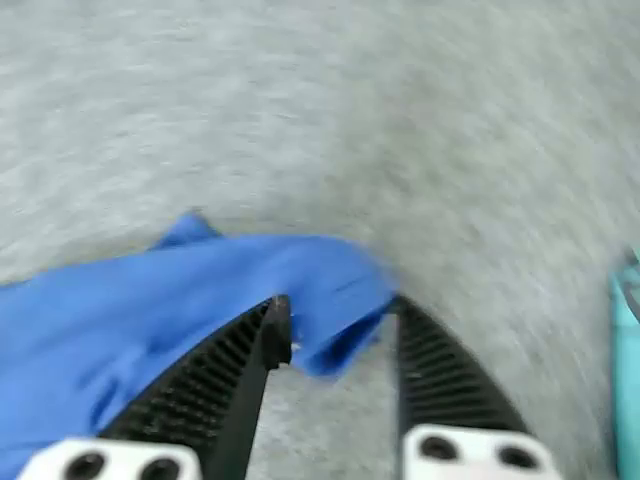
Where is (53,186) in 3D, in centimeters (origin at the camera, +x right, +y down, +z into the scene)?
(-16.2, -3.1, 29.3)

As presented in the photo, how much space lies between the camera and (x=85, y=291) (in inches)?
9.75

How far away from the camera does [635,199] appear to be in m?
0.304

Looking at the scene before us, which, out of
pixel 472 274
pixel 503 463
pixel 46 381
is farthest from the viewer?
pixel 472 274

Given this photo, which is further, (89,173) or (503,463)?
(89,173)

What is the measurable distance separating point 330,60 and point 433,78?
0.071 meters

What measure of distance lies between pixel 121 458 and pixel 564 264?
0.299 meters

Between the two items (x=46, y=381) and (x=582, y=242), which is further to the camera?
(x=582, y=242)

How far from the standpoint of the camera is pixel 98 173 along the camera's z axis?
0.969 feet

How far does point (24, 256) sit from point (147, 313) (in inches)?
4.35

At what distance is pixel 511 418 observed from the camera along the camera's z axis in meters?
0.083

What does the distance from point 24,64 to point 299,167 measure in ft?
0.634

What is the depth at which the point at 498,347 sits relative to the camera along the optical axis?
0.947 feet

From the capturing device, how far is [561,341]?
29.1 cm

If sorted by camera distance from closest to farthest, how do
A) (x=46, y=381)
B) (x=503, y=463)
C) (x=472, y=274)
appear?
1. (x=503, y=463)
2. (x=46, y=381)
3. (x=472, y=274)

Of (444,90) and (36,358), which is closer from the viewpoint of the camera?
(36,358)

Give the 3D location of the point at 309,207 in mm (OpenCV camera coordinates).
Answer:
(1, -18, 298)

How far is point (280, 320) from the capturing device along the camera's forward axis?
0.123 metres

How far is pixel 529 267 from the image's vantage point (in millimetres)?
296

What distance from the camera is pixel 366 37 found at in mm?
311

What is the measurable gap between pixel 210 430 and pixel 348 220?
22.3 centimetres

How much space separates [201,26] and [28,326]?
21.4 centimetres

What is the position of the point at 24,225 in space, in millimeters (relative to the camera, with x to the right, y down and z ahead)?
(-179, -6, 288)
